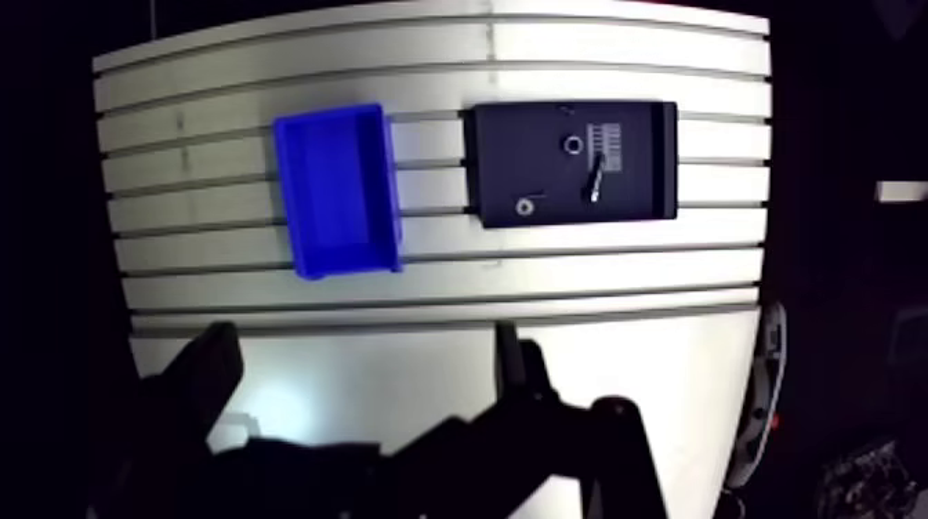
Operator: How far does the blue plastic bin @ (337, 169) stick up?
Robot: 0.073 metres
